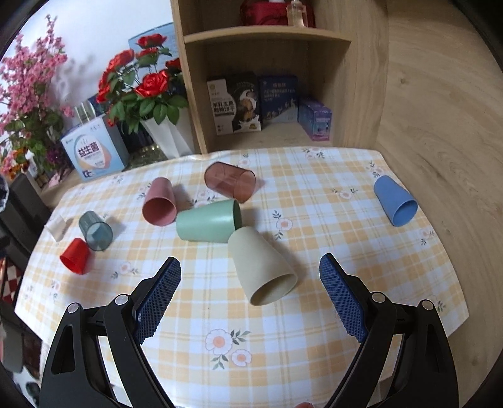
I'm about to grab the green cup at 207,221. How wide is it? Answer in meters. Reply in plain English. The green cup at 207,221 has a width of 0.063 m.
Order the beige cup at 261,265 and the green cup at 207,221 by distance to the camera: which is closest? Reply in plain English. Of the beige cup at 261,265 and the green cup at 207,221, the shallower in depth is the beige cup.
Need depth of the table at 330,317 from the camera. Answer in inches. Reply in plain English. In camera coordinates, the table at 330,317 has a depth of 9.0 in.
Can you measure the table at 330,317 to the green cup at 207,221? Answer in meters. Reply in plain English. The Euclidean distance from the table at 330,317 to the green cup at 207,221 measures 0.238 m.
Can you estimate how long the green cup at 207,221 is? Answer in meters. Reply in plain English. From one end to the other, the green cup at 207,221 is roughly 0.114 m.
